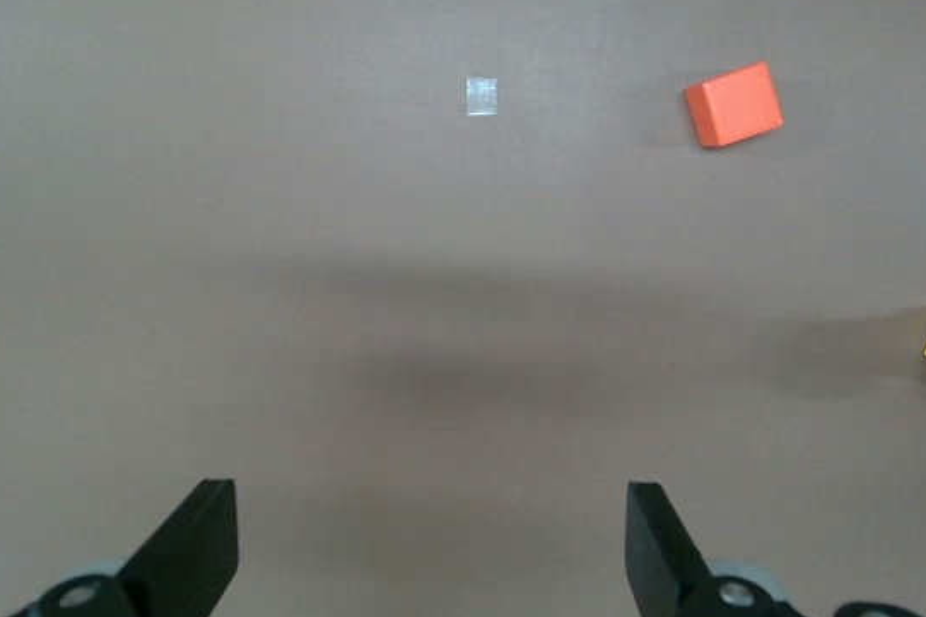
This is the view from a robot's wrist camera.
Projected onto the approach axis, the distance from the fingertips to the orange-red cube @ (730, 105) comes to 13.1 in.
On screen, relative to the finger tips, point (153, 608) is lower.
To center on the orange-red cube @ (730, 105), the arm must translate right.
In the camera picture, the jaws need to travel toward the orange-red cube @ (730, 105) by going up.
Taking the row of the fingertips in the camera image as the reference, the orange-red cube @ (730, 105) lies above it.
